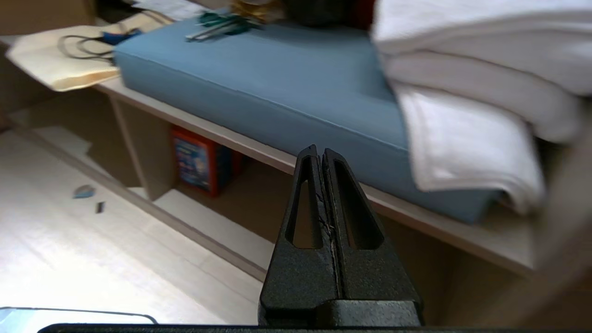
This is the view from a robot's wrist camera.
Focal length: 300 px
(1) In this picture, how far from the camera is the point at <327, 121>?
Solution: 43.7 cm
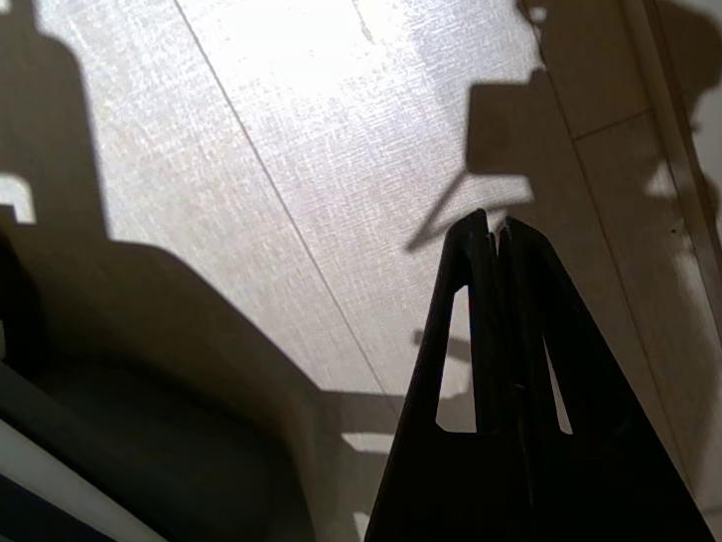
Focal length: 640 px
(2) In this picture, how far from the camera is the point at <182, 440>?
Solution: 47.6 cm
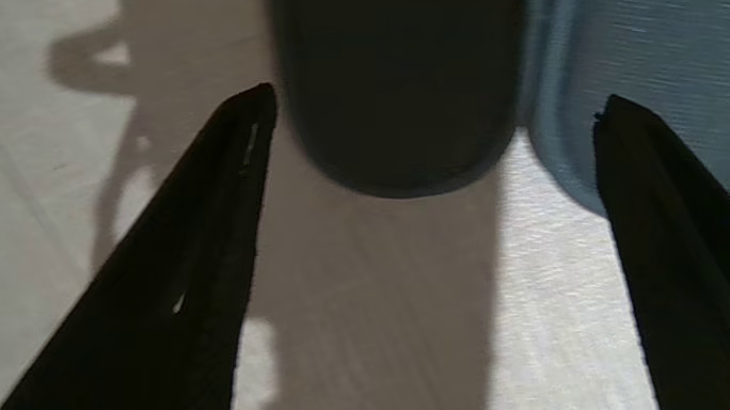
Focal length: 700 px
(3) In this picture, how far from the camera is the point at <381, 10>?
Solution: 19.7 cm
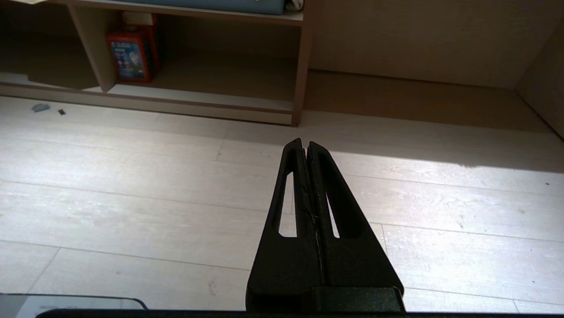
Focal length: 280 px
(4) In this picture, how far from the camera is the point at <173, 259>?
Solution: 76.4 cm
